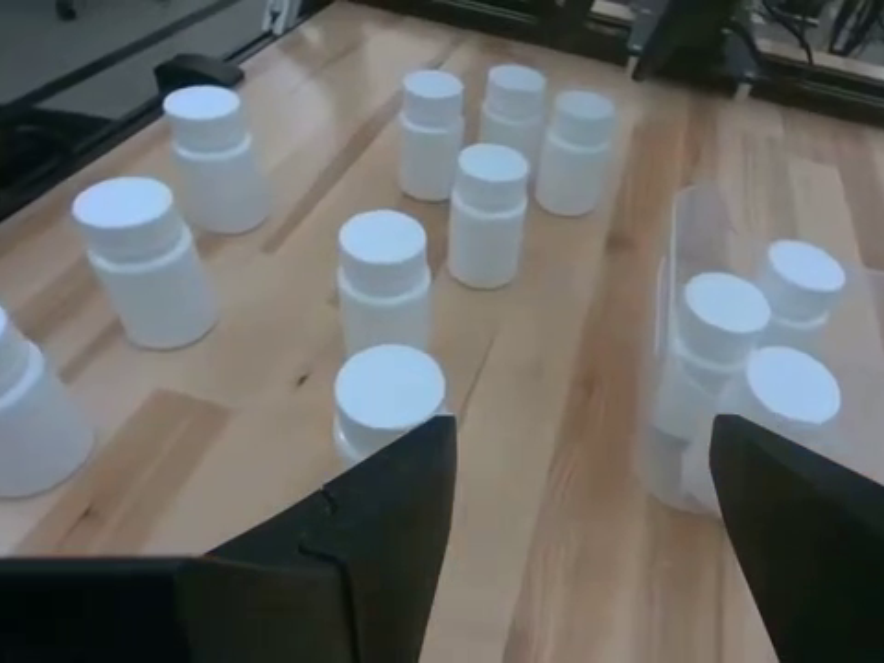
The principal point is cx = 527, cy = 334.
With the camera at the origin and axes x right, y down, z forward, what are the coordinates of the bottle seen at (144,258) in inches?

(-6.1, -1.3, 9.6)

